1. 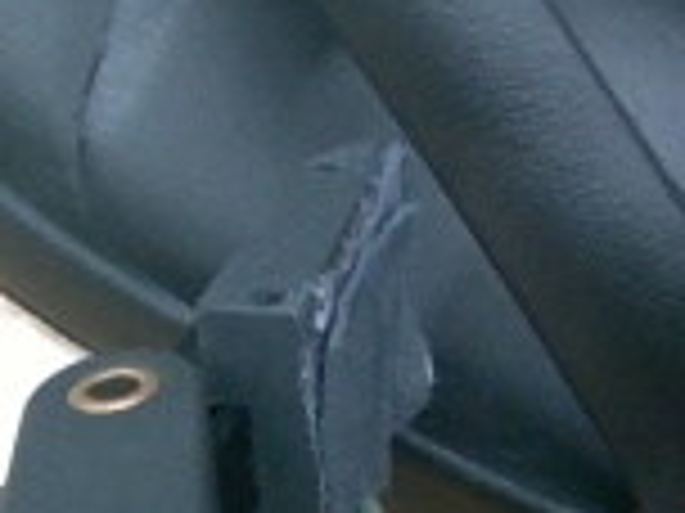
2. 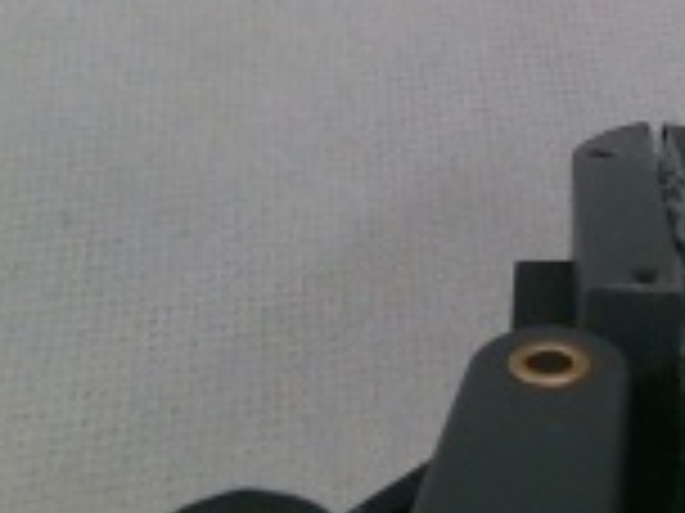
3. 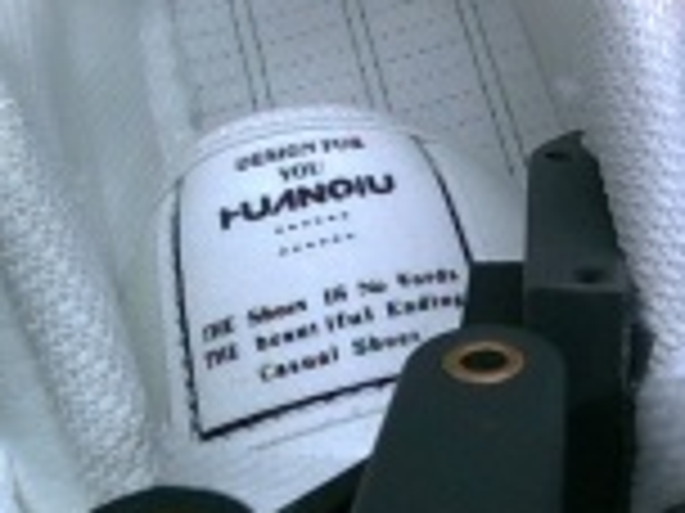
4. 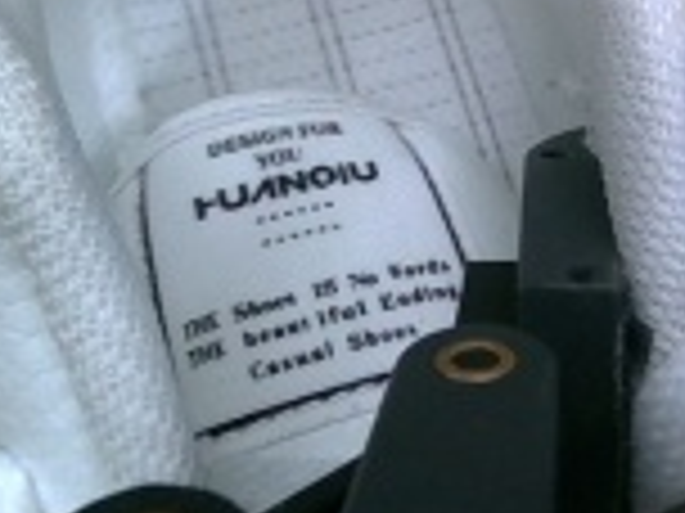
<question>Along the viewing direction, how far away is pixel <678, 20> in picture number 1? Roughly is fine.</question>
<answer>Roughly 0.15 metres</answer>
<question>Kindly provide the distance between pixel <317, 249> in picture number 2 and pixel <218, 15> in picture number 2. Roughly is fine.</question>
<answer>Roughly 0.05 metres</answer>
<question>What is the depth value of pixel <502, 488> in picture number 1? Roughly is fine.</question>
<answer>Roughly 0.12 metres</answer>
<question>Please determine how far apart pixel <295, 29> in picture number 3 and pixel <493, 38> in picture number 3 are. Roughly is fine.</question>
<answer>Roughly 0.03 metres</answer>
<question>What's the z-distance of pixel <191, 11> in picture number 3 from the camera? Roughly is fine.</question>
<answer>Roughly 0.17 metres</answer>
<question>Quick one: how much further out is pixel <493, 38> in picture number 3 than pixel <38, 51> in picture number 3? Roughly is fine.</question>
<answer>Roughly 0.04 metres</answer>
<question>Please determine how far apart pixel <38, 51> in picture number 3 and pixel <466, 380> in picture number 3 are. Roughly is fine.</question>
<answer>Roughly 0.07 metres</answer>
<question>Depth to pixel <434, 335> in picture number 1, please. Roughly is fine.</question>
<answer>Roughly 0.12 metres</answer>
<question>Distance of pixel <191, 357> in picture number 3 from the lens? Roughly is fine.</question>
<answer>Roughly 0.11 metres</answer>
